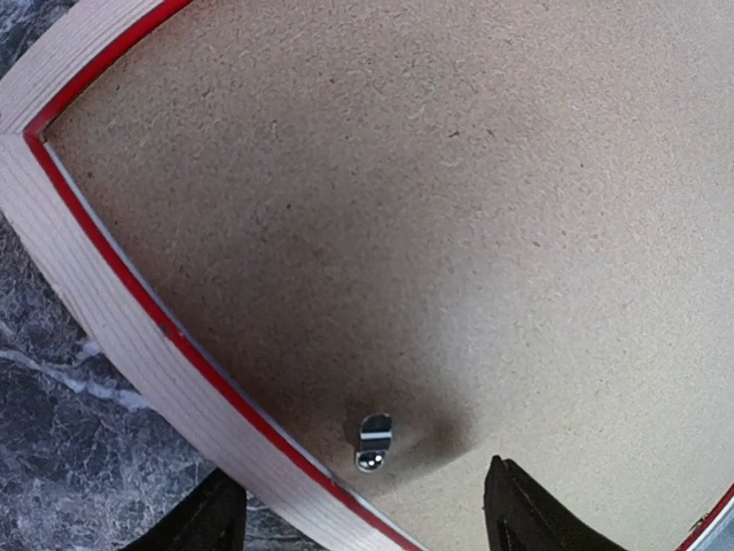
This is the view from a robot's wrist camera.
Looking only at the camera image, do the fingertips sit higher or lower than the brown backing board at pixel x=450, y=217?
Lower.
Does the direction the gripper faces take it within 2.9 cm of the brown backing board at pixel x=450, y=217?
Nope
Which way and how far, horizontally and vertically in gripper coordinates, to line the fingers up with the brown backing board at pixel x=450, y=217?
2.2 cm to the right / 6.0 cm up.
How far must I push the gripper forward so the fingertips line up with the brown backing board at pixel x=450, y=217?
Approximately 3.6 cm.
